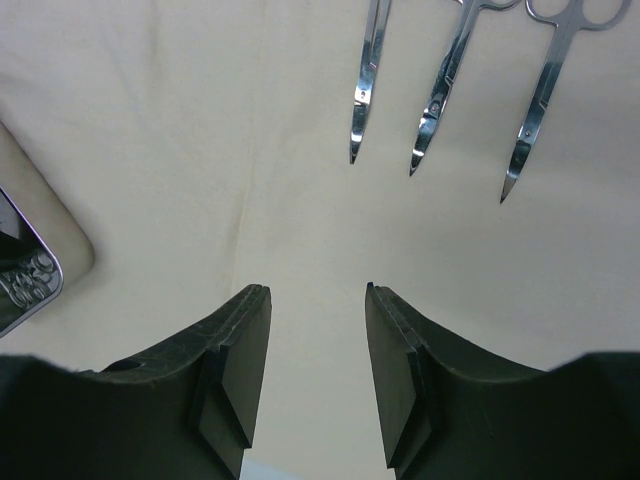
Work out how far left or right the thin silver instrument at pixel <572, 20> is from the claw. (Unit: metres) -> right 0.147
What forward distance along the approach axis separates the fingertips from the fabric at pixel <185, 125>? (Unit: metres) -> 0.180
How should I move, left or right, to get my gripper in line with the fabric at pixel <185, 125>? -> left
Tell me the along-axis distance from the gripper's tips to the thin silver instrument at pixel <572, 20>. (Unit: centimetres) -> 15.5
